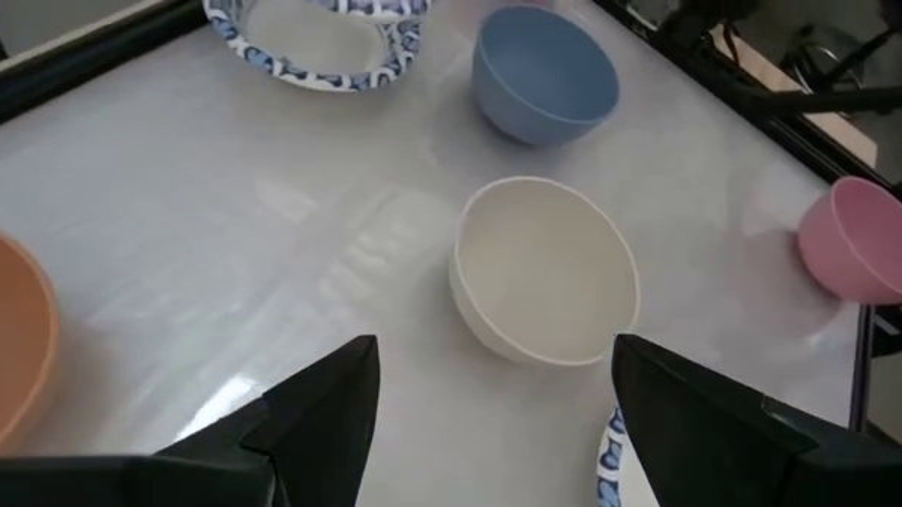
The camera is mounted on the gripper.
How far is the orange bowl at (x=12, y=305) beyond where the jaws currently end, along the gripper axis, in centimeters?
The orange bowl at (x=12, y=305) is 15.8 cm ahead.
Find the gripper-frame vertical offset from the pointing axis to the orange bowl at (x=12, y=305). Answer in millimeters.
Go 56 mm down.
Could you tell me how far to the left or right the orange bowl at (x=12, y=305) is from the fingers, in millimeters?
Just about 265 mm to the left.
